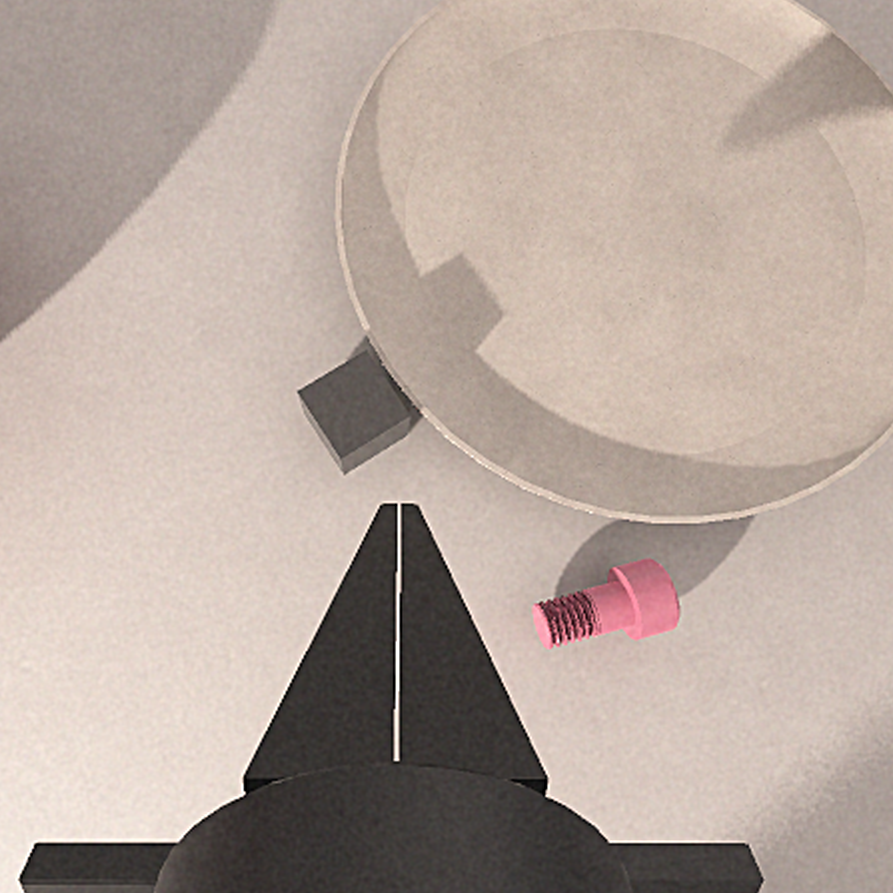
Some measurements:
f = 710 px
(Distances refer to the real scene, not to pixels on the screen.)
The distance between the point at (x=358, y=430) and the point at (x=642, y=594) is 11 cm.
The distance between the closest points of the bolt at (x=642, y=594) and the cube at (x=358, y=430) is 7 cm.
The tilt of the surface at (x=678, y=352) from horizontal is 0 degrees.
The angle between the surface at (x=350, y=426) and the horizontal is 0 degrees.
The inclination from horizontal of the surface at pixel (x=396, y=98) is 22 degrees.
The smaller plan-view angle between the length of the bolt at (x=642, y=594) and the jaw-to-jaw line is 15 degrees.
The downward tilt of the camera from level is 75 degrees.
